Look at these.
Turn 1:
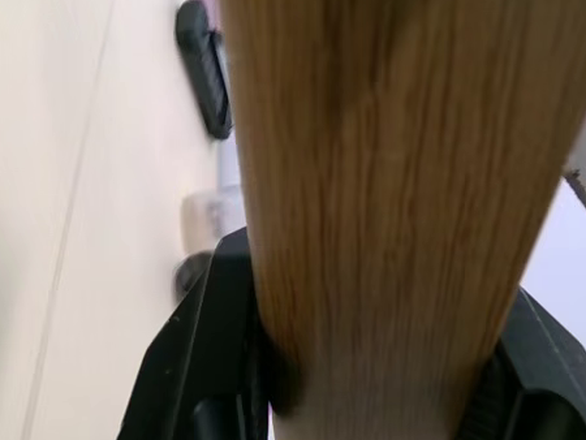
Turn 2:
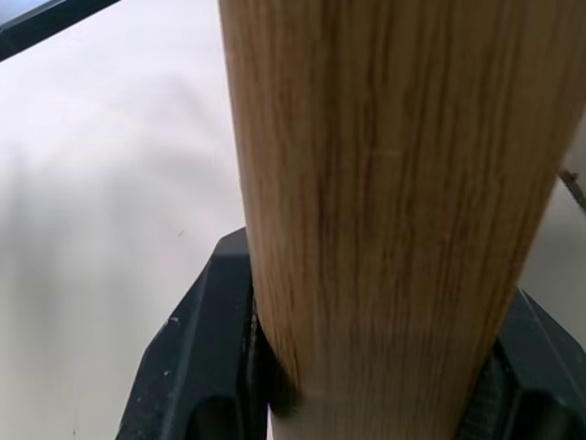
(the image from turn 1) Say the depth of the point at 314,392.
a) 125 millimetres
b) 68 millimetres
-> b
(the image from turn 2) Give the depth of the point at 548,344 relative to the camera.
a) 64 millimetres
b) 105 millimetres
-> a
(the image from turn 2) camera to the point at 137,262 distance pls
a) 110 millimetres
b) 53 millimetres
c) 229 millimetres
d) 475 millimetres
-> c
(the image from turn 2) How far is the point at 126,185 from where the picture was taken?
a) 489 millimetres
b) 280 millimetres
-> b
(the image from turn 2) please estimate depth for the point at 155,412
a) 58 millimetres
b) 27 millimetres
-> a
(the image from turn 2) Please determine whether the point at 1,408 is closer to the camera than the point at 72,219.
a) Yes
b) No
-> a
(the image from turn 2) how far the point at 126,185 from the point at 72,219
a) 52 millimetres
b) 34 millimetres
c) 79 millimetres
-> b
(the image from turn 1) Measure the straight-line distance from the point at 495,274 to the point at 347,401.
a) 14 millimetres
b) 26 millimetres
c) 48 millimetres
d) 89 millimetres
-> b
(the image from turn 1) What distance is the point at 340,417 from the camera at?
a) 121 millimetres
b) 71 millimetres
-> b
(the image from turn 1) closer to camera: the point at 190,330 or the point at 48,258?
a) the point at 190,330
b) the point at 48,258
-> a
